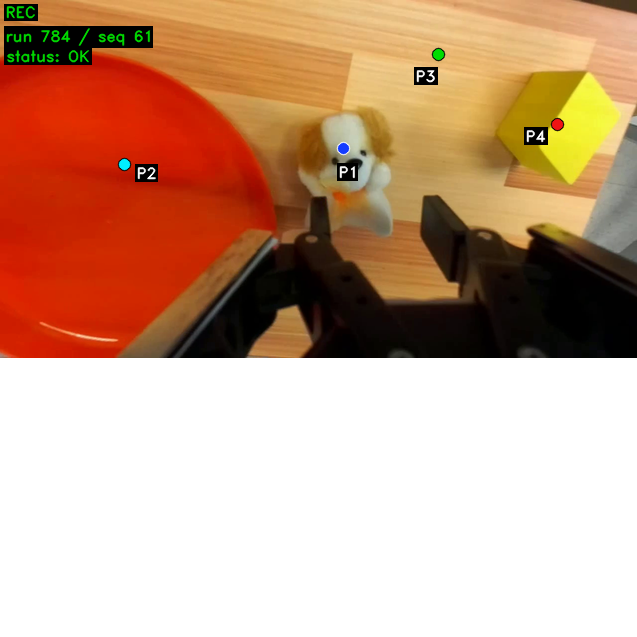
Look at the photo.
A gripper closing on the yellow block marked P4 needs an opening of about 48 mm.
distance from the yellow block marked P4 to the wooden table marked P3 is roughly 69 mm
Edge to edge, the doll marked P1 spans 50 mm.
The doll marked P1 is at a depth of 185 mm.
